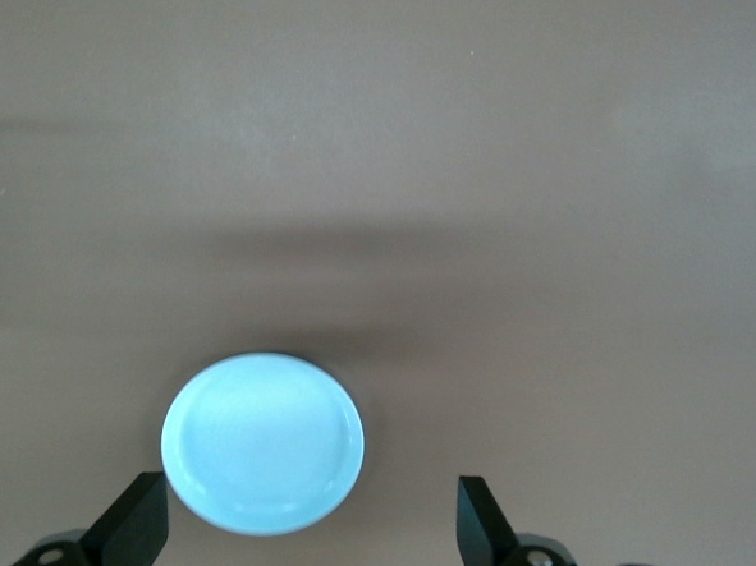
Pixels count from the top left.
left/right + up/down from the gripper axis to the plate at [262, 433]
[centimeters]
6.9 left / 9.5 down
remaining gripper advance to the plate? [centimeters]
29.9
